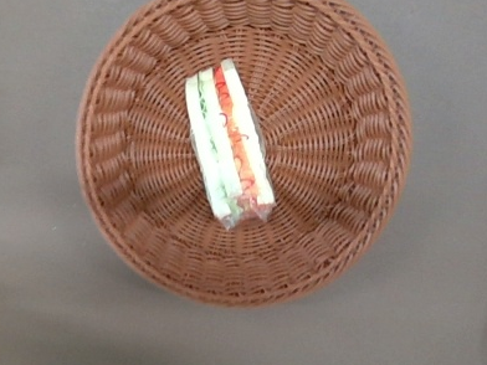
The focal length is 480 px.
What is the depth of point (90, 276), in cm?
54.2
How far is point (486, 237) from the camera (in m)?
0.477
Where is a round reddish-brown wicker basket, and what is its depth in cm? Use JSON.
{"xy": [137, 255], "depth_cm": 47.0}
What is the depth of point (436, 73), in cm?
43.8
